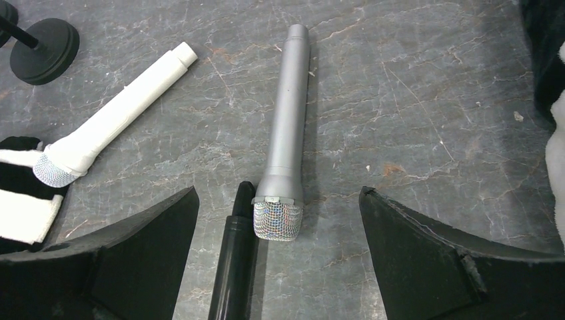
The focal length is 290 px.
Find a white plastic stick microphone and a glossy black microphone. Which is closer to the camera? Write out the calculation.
White plastic stick microphone: at (65, 161), depth ~ 32.5 cm
Glossy black microphone: at (240, 241), depth ~ 26.2 cm
Compare the depths: 26.2 < 32.5
Closer to the camera: glossy black microphone
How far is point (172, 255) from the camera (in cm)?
11.6
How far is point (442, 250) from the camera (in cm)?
7.4
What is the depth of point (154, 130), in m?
0.356
